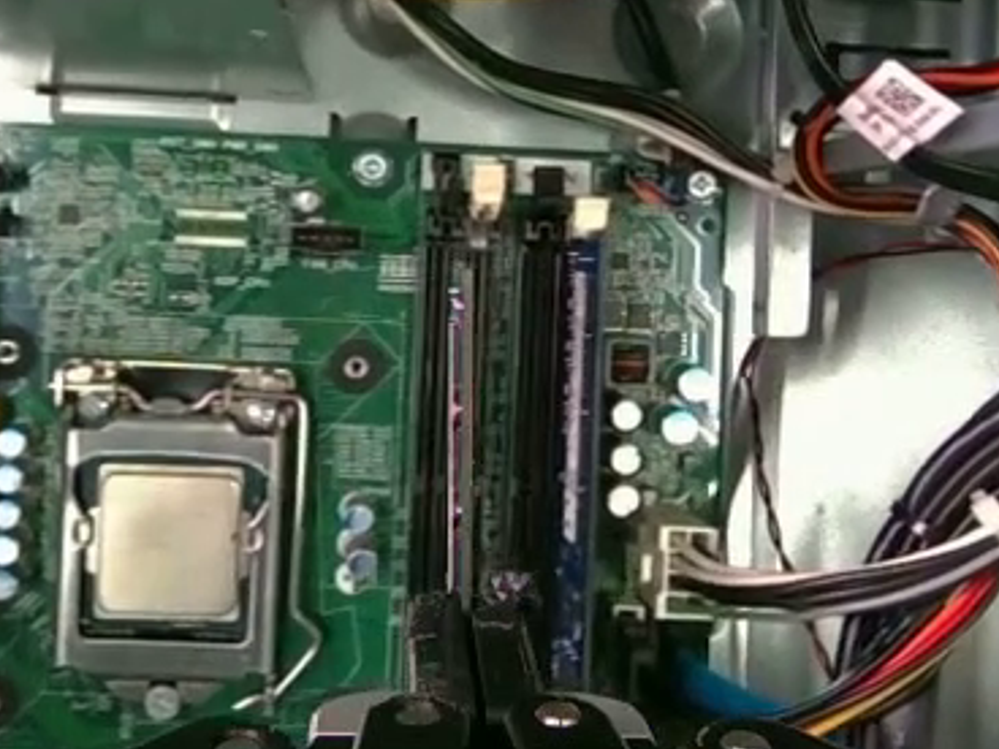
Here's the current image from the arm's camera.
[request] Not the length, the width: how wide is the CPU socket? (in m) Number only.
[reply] 0.047
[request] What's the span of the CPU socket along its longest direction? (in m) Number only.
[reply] 0.066
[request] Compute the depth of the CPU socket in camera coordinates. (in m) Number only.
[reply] 0.226
